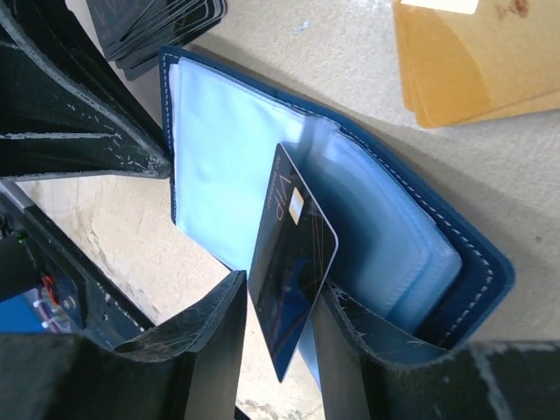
Which of the two, the orange cards at pixel (x=517, y=62) or the surface at (x=549, y=286), is further from the camera? Return JSON.

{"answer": "surface at (x=549, y=286)"}

Compare the depth of the surface at (x=505, y=107) and the surface at (x=263, y=227); which is closer to the camera? Return JSON.

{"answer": "surface at (x=505, y=107)"}

How far off is the holder at pixel (x=478, y=262) from whoever took this picture in centimetres? Return JSON.

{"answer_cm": 10.7}

From the camera, how far is the surface at (x=439, y=158) in centimetres? Return JSON.

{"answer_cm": 11.8}

Kindly provide the distance between the orange cards at pixel (x=517, y=62) and the surface at (x=505, y=107). I need it in centimetres. Return JSON.

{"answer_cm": 1.0}

Does the surface at (x=435, y=80) appear deeper in the image than the surface at (x=188, y=120)? Return JSON.

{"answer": false}

Depth to the surface at (x=475, y=296), please. I need it in centimetres. Return JSON.

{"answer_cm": 10.8}

dist the surface at (x=188, y=120) to the holder at pixel (x=478, y=262) in centimetres? Return JSON.

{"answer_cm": 12.3}

